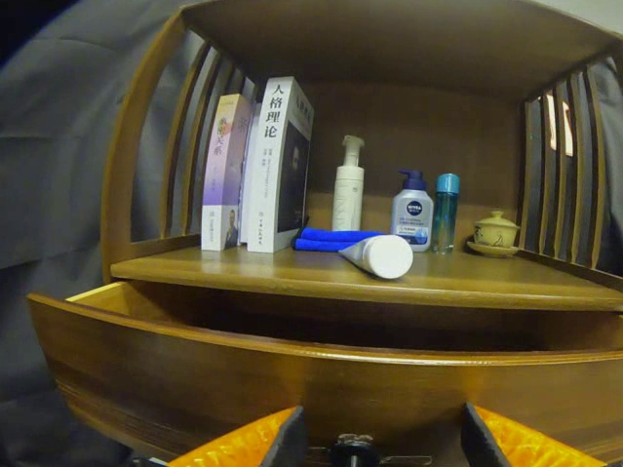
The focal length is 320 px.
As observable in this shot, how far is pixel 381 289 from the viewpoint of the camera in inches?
8.97

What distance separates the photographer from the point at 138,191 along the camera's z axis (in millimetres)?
849

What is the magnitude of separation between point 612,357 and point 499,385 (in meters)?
0.076

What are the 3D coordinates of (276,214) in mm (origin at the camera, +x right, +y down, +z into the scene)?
(-45, -27, 401)

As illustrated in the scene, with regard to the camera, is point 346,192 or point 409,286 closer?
point 409,286

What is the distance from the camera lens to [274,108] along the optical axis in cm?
38.9

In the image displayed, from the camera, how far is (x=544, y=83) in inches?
15.51

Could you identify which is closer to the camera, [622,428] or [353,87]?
[622,428]

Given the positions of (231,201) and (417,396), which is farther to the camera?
(231,201)

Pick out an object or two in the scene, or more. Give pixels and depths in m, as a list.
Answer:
- countertop (499, 290): 0.221 m
- small lidded cup (495, 232): 0.430 m
- blue-capped bottle (412, 210): 0.448 m
- white pump bottle (348, 185): 0.479 m
- folded blue cloth (333, 237): 0.426 m
- white tube (379, 255): 0.245 m

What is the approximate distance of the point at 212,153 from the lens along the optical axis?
401 mm

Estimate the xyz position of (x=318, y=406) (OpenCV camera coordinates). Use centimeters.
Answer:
(-0.1, 9.6, 13.7)

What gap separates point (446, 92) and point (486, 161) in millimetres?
183

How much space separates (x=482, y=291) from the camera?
0.217 metres

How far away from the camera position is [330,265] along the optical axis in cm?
31.7

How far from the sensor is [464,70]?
1.461 ft

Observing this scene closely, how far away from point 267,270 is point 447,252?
0.295 m

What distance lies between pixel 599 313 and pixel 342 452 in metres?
0.291
